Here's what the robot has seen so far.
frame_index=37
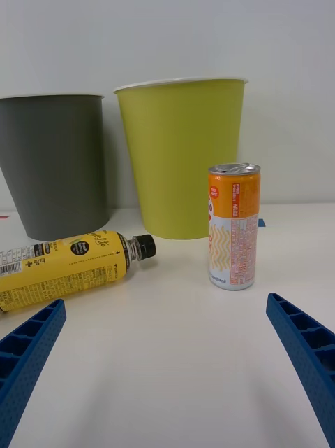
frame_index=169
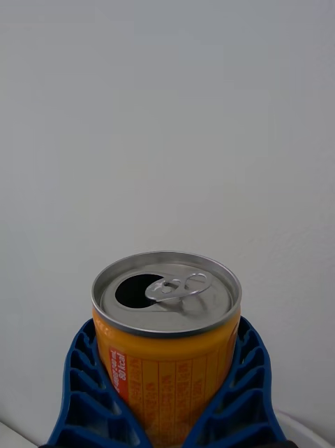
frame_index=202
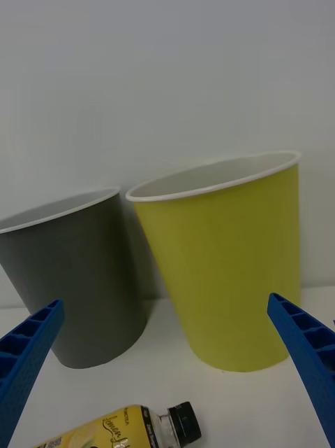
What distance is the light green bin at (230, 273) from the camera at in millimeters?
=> 283
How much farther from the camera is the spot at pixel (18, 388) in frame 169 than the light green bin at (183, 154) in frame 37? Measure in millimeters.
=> 112
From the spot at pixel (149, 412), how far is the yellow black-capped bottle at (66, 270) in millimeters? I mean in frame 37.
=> 165
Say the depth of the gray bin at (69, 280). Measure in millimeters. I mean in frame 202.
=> 357
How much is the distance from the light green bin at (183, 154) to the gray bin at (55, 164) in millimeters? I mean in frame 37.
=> 205
